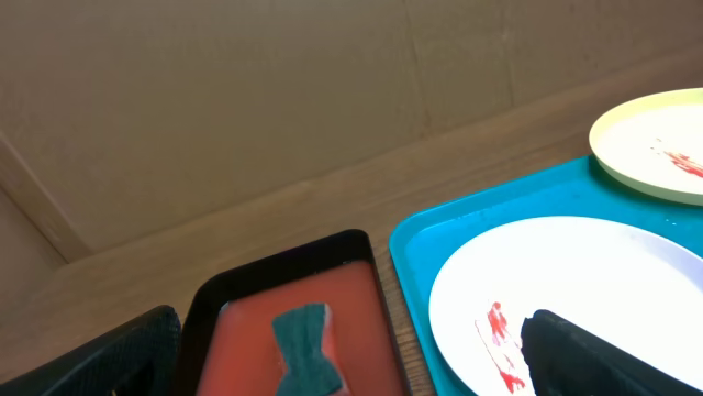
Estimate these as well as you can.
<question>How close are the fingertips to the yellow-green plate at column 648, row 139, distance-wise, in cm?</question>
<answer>approx. 43.2 cm</answer>
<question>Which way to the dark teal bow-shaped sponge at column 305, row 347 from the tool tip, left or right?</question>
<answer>left</answer>
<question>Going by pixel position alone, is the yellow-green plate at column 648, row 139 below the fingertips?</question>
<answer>no</answer>
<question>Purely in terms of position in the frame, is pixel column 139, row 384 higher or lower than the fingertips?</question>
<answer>lower</answer>
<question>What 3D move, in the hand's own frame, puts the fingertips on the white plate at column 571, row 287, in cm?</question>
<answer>right: 16.8 cm / down: 10.8 cm / forward: 14.4 cm</answer>
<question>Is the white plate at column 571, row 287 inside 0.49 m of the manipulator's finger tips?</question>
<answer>yes</answer>
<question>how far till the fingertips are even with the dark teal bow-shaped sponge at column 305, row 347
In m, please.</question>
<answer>approx. 0.128 m</answer>
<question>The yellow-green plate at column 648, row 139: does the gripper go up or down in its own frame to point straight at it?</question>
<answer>down</answer>
